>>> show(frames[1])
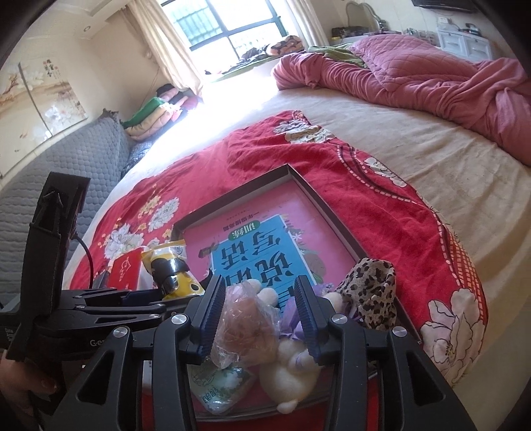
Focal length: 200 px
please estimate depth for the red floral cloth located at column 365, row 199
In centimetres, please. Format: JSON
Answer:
{"value_cm": 24.2}
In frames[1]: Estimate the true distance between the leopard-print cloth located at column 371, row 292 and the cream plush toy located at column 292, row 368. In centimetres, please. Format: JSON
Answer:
{"value_cm": 7.9}
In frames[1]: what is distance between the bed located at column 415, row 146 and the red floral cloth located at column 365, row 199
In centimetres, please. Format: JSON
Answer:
{"value_cm": 18.2}
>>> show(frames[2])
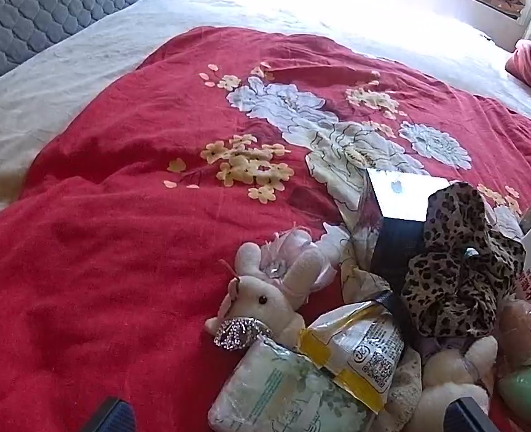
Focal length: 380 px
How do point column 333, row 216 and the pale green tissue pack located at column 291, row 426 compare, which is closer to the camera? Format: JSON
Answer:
{"value": "pale green tissue pack located at column 291, row 426"}
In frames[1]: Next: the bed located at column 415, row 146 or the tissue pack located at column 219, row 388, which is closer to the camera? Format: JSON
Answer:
{"value": "tissue pack"}
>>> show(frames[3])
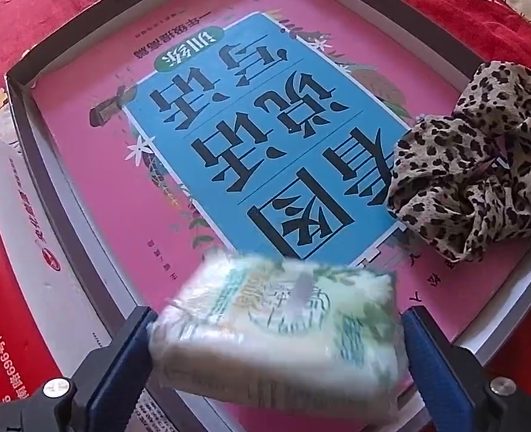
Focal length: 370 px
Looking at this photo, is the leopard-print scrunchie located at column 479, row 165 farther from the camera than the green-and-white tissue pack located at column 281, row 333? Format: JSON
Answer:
{"value": true}
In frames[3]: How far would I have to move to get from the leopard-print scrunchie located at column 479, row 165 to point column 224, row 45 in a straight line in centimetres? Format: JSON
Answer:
{"value_cm": 16.9}
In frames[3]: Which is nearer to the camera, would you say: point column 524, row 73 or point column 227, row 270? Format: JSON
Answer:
{"value": "point column 227, row 270"}
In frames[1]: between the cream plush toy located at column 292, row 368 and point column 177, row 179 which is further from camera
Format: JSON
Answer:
{"value": "point column 177, row 179"}
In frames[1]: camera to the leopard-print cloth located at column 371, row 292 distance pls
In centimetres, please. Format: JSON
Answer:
{"value_cm": 12.8}
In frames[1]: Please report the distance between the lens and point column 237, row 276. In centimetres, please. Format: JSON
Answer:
{"value_cm": 24.9}
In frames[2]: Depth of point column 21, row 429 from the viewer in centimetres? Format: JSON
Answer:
{"value_cm": 15.6}
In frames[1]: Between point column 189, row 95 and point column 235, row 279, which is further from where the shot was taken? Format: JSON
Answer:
{"value": "point column 189, row 95"}
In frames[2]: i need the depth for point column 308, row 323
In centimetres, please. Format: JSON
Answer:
{"value_cm": 24.9}
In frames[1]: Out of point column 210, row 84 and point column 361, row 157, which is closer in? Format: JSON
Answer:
{"value": "point column 361, row 157"}
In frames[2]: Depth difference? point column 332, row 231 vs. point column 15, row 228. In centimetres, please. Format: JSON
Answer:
{"value_cm": 7.3}
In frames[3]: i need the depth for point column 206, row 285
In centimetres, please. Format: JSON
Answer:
{"value_cm": 11.6}
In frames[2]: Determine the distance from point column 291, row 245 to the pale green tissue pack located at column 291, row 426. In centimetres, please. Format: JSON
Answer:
{"value_cm": 11.9}
